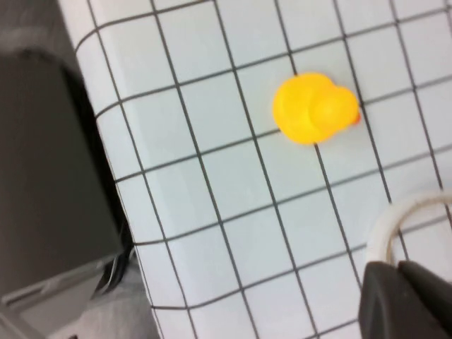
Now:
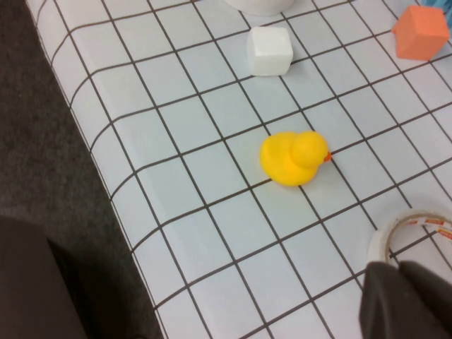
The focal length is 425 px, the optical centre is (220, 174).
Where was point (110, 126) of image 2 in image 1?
[95, 34]
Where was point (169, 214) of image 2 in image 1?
[155, 159]
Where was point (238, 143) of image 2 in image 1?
[252, 77]
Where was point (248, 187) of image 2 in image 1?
[252, 136]
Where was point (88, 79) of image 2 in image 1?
out of view
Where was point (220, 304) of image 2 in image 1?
[198, 262]
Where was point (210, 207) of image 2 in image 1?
[203, 157]
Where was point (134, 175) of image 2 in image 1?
[119, 104]
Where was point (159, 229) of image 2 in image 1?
[142, 174]
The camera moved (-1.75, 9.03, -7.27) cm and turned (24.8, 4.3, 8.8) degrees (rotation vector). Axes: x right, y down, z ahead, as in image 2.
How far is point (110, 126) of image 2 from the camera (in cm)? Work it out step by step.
Match in image 1: (95, 34)
Lens distortion: small
Corrected for the turn = (95, 34) rotated by (-24.8, -4.3, -8.8) degrees = (59, 244)
Parallax in y = 244 - 126 = 118 px
Pixels from centre = 244 - 174 = 70 px
Depth = (focal length × move down - pixels from centre × move ahead) / parallax = (425 × 9.03 - 70 × (-7.27)) / 118 = (3837.75 - (-508.9)) / 118 = 4346.65 / 118 = 36.8 cm
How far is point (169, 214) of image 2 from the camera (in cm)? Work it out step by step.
Match in image 1: (155, 159)
Lens distortion: small
Corrected for the turn = (155, 159) rotated by (-24.8, -4.3, -8.8) degrees = (128, 368)
Parallax in y = 368 - 214 = 154 px
Pixels from centre = 368 - 174 = 194 px
Depth = (focal length × move down - pixels from centre × move ahead) / parallax = (425 × 9.03 - 194 × (-7.27)) / 154 = (3837.75 - (-1410.38)) / 154 = 5248.13 / 154 = 34.1 cm
